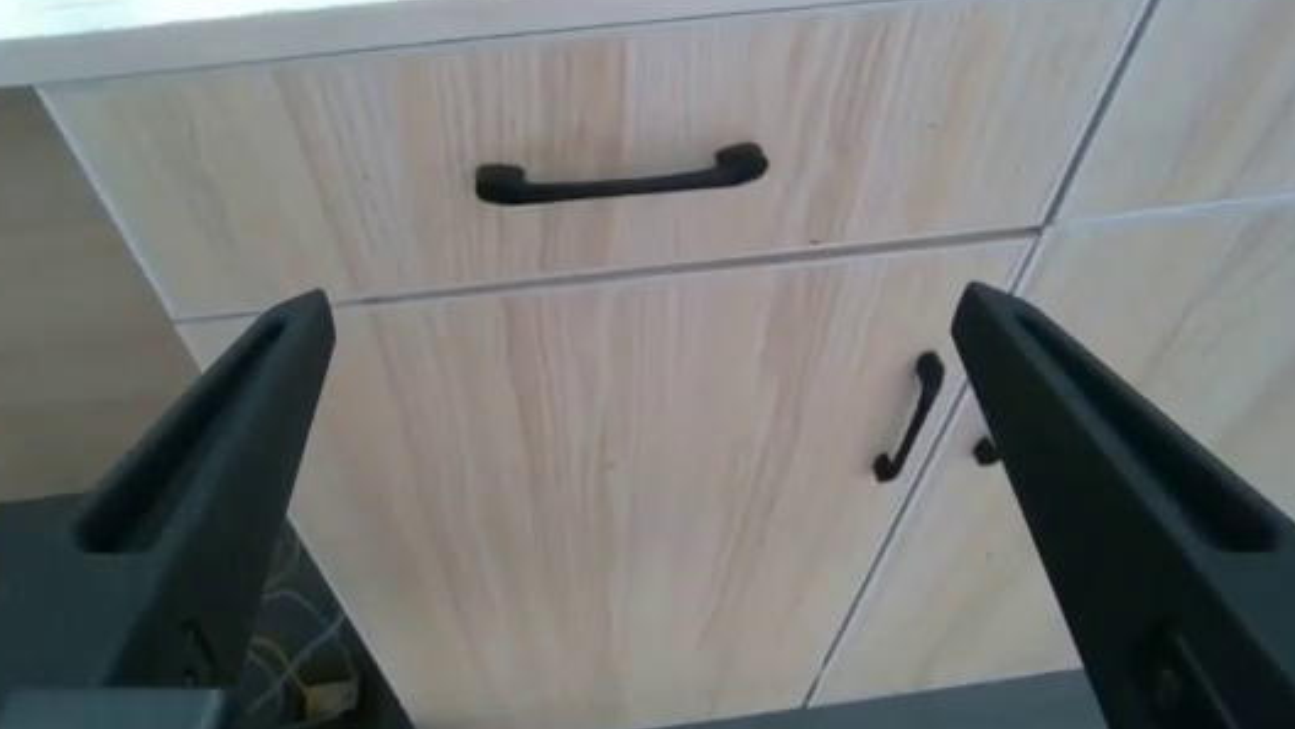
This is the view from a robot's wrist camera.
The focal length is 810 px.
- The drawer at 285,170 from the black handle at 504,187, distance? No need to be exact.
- That's roughly 9 centimetres.
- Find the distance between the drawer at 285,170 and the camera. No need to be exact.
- About 34 centimetres.
